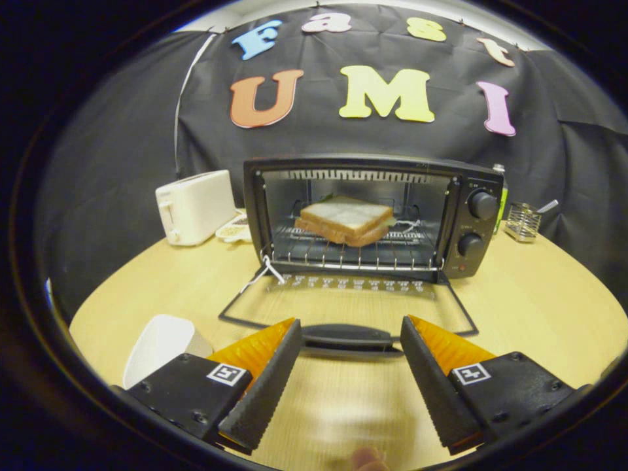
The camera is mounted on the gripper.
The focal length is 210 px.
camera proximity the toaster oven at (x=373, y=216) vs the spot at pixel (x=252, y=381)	the spot at pixel (x=252, y=381)
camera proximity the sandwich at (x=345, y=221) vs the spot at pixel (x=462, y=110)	the sandwich at (x=345, y=221)
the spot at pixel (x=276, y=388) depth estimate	7.8 centimetres
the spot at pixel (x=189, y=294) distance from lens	27.8 centimetres
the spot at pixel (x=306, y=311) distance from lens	24.5 centimetres
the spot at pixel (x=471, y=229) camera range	21.0 centimetres
